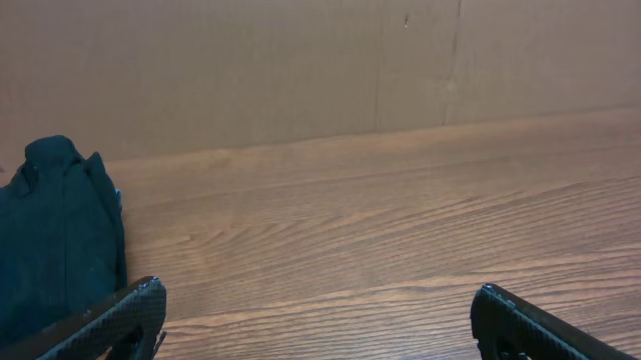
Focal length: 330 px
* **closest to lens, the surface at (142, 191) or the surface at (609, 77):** The surface at (142, 191).
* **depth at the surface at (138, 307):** 8.2 cm.
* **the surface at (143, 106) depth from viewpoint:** 54.7 cm.
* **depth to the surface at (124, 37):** 49.4 cm.
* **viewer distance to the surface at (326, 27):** 54.1 cm.
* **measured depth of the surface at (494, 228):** 37.3 cm.
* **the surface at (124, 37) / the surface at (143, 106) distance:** 10.8 cm.
